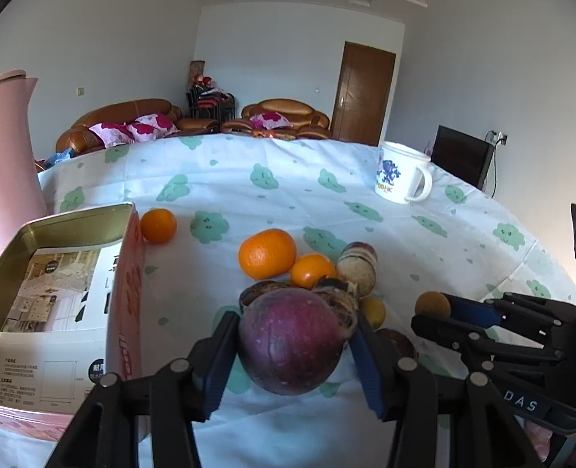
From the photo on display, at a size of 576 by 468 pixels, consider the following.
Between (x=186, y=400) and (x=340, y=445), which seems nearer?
(x=186, y=400)

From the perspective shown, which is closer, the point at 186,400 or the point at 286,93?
the point at 186,400

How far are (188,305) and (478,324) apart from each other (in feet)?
0.717

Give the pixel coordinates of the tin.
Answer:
[53, 283]

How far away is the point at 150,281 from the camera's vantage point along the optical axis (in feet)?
0.625

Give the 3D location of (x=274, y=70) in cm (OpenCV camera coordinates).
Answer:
(-24.7, -278.9, 362.8)

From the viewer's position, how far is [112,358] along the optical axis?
3.46 inches

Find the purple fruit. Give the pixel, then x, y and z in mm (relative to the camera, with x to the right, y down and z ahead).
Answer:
(290, 340), at (1, 40, 89)

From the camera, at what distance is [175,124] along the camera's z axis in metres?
2.977

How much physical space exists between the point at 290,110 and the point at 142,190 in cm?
373.5

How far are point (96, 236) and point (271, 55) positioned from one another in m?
4.483

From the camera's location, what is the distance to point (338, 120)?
3988 millimetres

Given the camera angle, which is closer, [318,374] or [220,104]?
[318,374]

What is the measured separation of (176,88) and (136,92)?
40.03 inches

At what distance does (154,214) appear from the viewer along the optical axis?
0.226 meters

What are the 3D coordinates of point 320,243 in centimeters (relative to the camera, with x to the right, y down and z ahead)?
(3.5, 1.0, 27.1)

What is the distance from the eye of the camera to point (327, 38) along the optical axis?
128.45 inches

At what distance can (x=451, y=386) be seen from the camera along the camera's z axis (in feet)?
0.199

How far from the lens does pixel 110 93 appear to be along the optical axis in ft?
6.924
